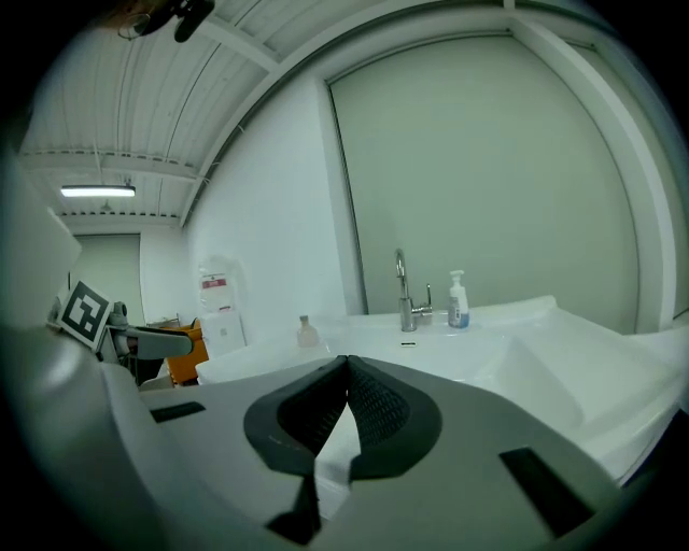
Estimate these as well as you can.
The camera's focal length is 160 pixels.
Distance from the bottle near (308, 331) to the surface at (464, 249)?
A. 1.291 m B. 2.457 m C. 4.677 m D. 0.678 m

D. 0.678 m

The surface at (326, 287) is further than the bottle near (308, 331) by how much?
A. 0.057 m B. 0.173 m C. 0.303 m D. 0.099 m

B. 0.173 m

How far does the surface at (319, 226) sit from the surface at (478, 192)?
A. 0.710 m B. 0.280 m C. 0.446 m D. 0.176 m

A. 0.710 m

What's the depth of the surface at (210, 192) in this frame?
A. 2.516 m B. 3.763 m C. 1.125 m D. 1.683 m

D. 1.683 m

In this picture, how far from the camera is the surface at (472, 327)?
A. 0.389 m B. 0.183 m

A. 0.389 m

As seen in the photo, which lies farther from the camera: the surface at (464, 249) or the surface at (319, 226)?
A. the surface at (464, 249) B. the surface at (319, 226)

B. the surface at (319, 226)

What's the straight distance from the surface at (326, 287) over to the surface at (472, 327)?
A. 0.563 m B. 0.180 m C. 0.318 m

A. 0.563 m

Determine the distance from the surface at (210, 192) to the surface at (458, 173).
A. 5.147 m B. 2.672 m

B. 2.672 m

